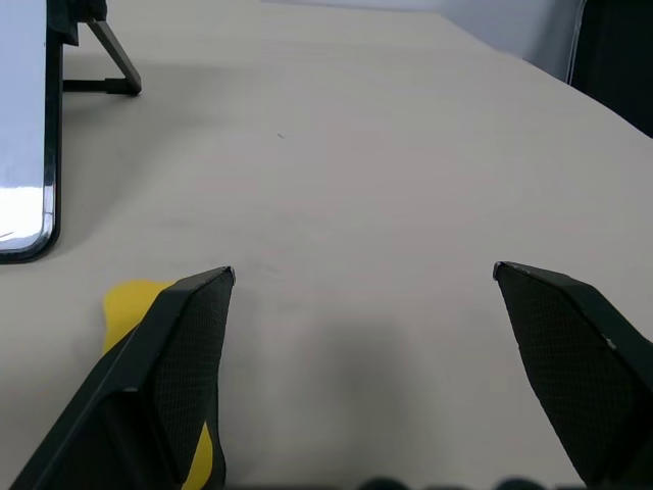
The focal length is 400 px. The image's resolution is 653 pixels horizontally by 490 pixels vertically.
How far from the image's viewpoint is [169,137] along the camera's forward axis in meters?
0.223

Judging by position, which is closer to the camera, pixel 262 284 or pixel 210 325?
pixel 210 325

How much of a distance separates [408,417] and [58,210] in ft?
0.487

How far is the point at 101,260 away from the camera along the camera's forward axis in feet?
0.508

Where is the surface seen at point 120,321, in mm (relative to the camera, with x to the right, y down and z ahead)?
(-59, 23, 118)

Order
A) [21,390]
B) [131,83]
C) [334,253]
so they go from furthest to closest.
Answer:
[131,83] > [334,253] > [21,390]

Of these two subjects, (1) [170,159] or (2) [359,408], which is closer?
(2) [359,408]

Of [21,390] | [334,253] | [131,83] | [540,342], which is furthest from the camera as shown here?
[131,83]

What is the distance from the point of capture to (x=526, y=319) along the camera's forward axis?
8.8 centimetres

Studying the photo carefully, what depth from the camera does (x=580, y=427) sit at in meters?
0.071

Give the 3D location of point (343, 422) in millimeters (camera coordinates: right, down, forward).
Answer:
(6, 52, 118)

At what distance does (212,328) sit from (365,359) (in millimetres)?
64

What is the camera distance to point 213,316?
0.088 m

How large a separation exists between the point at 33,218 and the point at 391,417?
0.148 metres

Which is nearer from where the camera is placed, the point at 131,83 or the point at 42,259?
the point at 42,259

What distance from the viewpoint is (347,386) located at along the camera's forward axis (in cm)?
12.7

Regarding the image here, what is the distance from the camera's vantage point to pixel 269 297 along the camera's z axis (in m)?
0.151

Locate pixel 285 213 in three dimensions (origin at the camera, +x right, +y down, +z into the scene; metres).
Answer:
(-0.017, -0.014, 0.189)

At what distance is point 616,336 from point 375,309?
9.0 cm

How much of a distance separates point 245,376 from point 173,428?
0.062m

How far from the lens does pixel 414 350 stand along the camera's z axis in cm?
13.5

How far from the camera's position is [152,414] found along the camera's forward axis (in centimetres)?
6.0

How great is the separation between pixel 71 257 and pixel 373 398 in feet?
0.407
